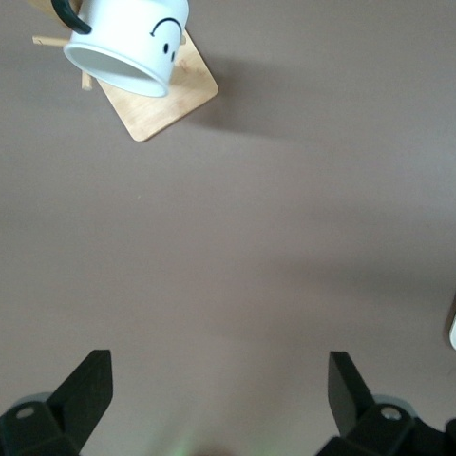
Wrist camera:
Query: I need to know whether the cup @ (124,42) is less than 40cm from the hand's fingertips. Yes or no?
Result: yes
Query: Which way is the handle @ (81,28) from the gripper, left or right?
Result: Pretty sure it's left.
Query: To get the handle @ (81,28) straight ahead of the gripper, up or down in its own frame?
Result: Move the gripper up.
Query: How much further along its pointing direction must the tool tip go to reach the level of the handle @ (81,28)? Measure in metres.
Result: Estimated 0.142m.
